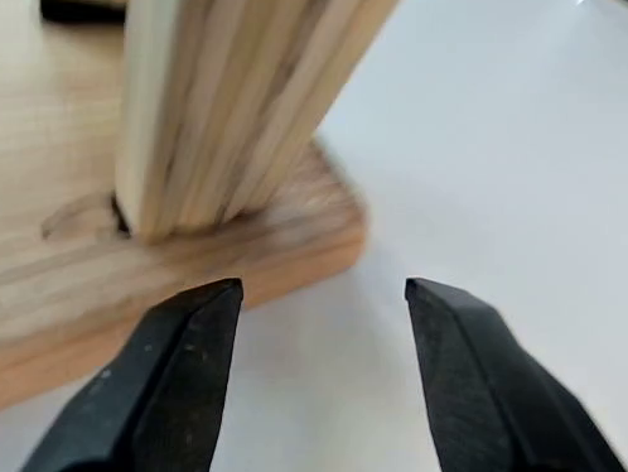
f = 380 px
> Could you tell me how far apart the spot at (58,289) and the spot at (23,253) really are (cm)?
1.4 cm
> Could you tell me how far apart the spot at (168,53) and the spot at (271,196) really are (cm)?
5.7 cm
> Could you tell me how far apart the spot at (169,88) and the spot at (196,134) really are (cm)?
1.2 cm
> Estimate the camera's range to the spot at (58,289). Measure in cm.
9.4 cm
